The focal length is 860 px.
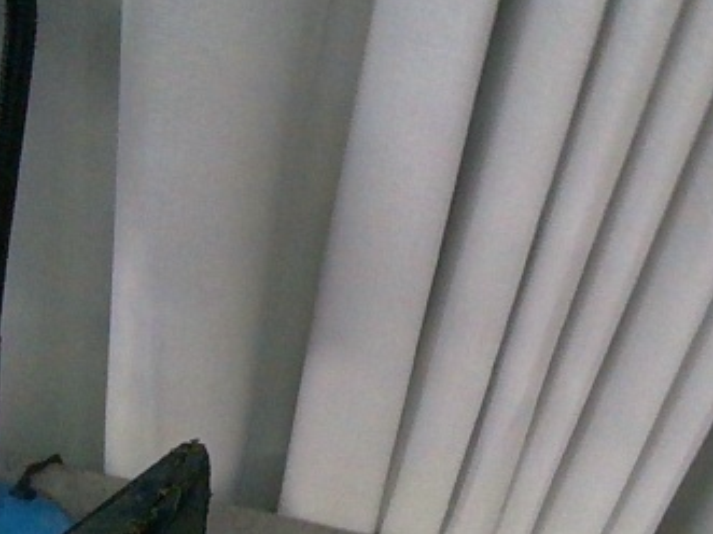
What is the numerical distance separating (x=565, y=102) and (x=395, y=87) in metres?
0.07

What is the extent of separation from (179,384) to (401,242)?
0.16 m

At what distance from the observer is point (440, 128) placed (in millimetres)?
341

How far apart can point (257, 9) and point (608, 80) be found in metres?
0.14

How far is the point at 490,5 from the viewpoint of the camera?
313 mm

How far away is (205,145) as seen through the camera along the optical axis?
0.38 metres

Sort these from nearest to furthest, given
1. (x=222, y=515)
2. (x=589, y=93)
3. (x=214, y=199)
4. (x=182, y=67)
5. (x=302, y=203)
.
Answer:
(x=589, y=93) → (x=182, y=67) → (x=214, y=199) → (x=302, y=203) → (x=222, y=515)

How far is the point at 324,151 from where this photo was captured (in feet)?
1.36

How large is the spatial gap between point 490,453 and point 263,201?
173 mm

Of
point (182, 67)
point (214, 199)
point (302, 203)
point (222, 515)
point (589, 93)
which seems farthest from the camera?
point (222, 515)

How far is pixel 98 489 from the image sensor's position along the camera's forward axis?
503 millimetres

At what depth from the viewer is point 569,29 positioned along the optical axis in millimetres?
312

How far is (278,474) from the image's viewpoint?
52.9 cm

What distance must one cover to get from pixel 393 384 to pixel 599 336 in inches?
4.12

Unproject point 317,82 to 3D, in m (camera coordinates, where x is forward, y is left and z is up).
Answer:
(0.395, 0.016, 0.083)

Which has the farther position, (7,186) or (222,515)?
(222,515)

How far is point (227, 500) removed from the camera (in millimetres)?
534

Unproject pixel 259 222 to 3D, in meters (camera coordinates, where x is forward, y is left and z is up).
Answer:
(0.416, 0.044, 0.021)

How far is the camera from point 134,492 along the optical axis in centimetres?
9.0

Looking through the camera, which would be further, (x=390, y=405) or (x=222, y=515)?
(x=222, y=515)

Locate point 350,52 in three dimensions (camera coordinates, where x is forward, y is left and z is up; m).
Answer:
(0.389, 0.002, 0.096)

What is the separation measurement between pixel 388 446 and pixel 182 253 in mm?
147

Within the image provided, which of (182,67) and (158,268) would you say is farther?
(158,268)
